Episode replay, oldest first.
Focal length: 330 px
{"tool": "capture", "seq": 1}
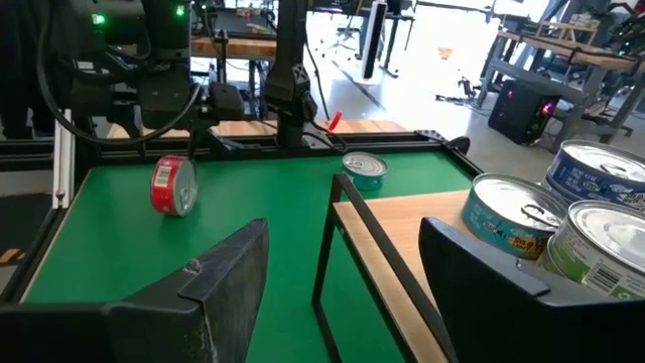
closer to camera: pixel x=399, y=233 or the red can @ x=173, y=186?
pixel x=399, y=233
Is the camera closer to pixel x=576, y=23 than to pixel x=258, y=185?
No.
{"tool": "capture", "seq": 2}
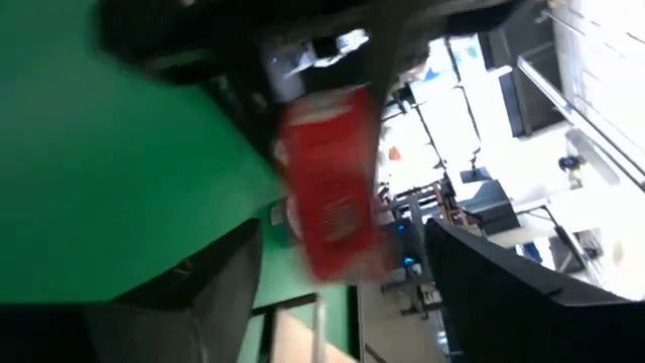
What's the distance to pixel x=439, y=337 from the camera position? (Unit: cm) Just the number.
483.1
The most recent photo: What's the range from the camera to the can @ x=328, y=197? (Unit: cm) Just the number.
11.1
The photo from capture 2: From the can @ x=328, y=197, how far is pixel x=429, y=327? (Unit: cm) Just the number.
525.5
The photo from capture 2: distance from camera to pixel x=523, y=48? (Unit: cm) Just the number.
454.7
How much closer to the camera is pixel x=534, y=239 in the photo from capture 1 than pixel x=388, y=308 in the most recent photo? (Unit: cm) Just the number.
320.7
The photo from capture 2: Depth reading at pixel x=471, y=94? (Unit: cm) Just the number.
466.3
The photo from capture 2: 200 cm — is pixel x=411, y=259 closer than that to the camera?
No.
